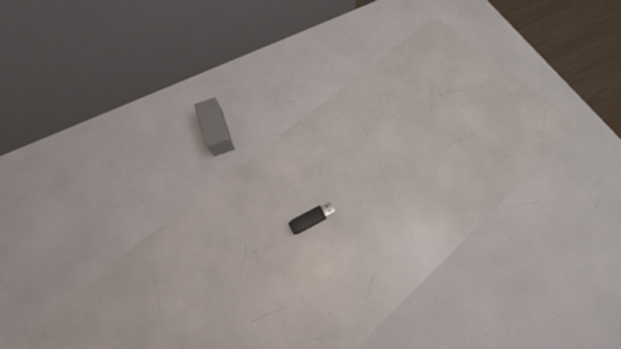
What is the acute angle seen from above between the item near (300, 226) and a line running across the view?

roughly 28°

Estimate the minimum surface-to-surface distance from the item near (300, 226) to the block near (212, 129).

roughly 4.4 inches

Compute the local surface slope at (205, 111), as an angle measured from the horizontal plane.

roughly 0°

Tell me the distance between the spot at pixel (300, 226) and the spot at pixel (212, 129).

roughly 5.8 inches

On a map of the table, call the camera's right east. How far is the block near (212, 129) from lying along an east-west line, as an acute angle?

roughly 69°

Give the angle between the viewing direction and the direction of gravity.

roughly 20°

